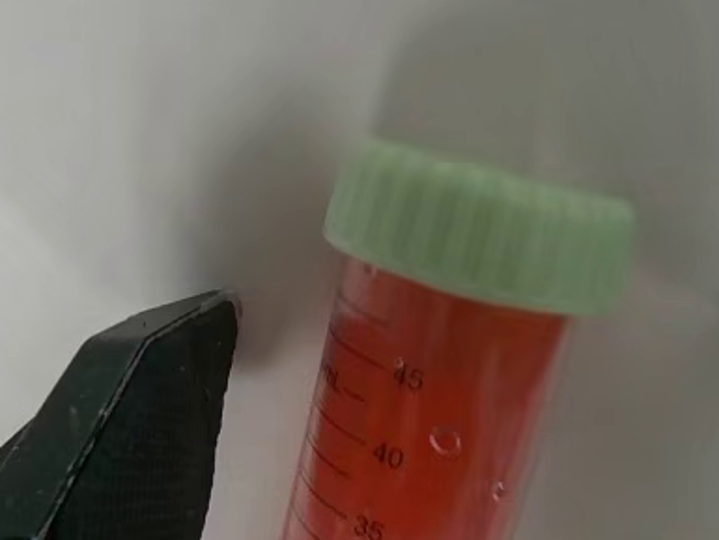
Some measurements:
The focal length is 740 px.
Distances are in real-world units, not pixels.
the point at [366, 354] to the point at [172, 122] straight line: 4.0 cm
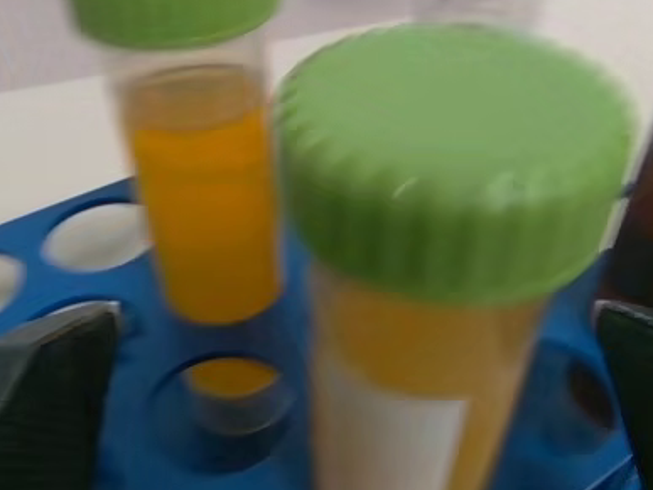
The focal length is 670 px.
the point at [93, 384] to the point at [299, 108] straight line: 4.5 cm
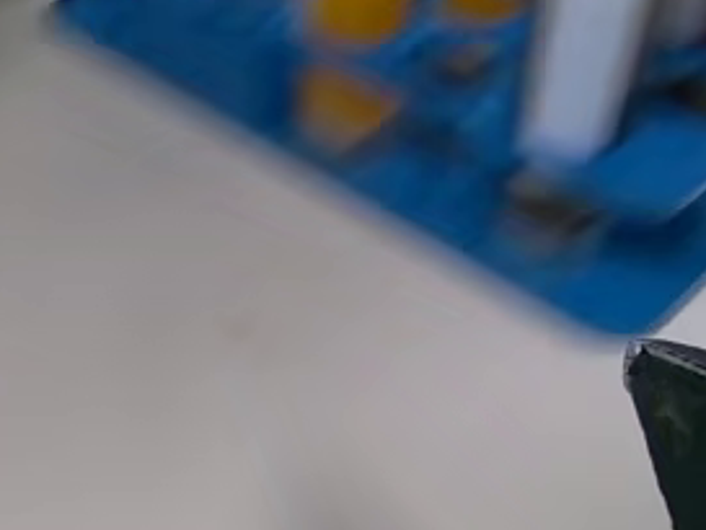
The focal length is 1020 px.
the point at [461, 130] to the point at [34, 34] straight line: 18.8 cm
